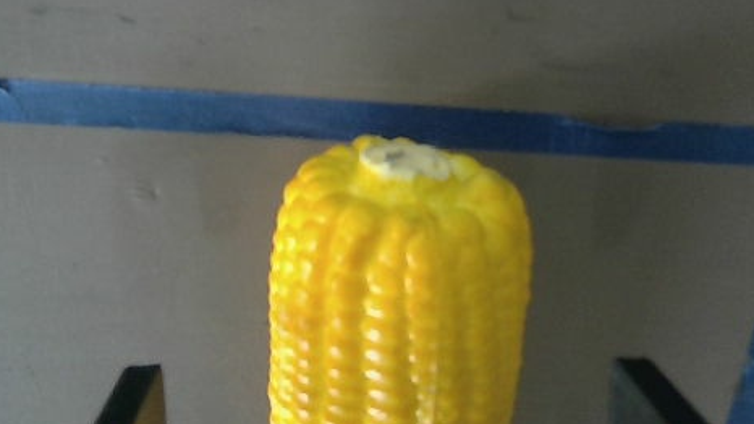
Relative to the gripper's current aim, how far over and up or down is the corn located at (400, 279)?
right: 0.001 m, up: 0.031 m

